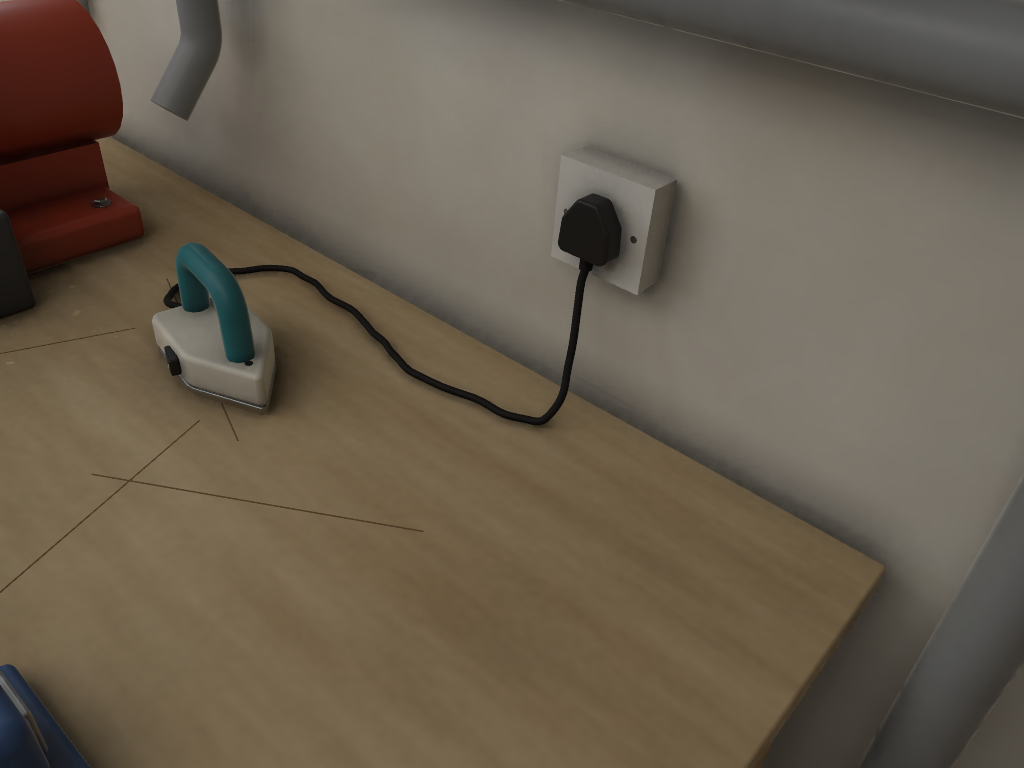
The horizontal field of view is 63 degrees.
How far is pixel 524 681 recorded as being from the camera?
0.51m

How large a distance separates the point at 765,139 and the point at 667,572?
0.991 feet

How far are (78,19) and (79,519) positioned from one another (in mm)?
563

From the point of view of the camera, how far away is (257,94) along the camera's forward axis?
3.044ft

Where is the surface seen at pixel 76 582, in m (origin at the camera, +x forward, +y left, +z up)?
(0.551, 0.286, -0.130)

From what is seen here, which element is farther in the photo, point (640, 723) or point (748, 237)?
point (748, 237)

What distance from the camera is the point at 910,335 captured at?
1.795 ft

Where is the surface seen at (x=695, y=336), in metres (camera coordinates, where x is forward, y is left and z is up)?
(0.664, -0.145, 0.038)

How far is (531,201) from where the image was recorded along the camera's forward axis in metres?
0.72

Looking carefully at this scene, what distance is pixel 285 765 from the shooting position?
1.511 feet

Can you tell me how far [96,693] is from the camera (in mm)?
488

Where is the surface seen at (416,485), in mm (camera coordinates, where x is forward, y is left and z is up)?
(645, 73, -78)

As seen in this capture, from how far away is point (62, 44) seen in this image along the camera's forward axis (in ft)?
2.79

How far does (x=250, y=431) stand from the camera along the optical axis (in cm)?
68.4

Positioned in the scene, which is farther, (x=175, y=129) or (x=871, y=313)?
(x=175, y=129)

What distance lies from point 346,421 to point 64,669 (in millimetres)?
276

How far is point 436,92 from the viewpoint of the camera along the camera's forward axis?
743 millimetres

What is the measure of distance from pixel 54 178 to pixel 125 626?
22.98 inches

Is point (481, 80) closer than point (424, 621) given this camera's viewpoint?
No

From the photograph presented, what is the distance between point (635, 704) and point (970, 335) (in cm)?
30.7

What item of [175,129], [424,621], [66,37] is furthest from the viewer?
[175,129]

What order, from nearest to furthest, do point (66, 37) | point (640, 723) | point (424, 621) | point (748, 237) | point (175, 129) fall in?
point (640, 723) → point (424, 621) → point (748, 237) → point (66, 37) → point (175, 129)

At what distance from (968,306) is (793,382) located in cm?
13.6
